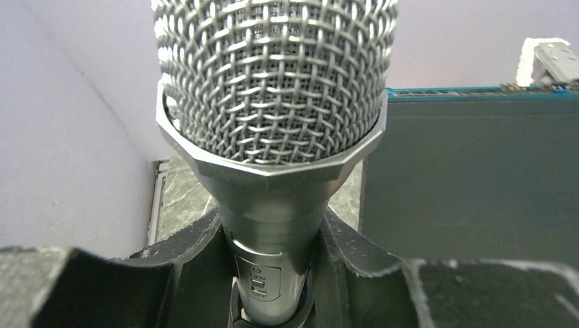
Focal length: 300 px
Kindly provide the distance between the surface at (503, 44) and the surface at (495, 219). [mm]
Answer: 423 millimetres
How much distance separates the camera from the surface at (556, 26)? [mm]
Answer: 576 millimetres
Which one is more distant from the lens: the surface at (544, 277) or the surface at (44, 141)?
Answer: the surface at (44, 141)
At what distance from the camera does the surface at (351, 197) appear? [mm]
Answer: 580 millimetres
In the actual world, the surface at (44, 141) is how far from the surface at (544, 277)? [mm]
Answer: 514 millimetres
Check if the surface at (202, 280) is closer to camera than the surface at (495, 219).
Answer: yes
How much distance separates the camera from the surface at (503, 44)? [mm]
Answer: 593 millimetres
What's the spatial distance between the surface at (556, 26) and the surface at (202, 280)? [mm]
Answer: 803 millimetres
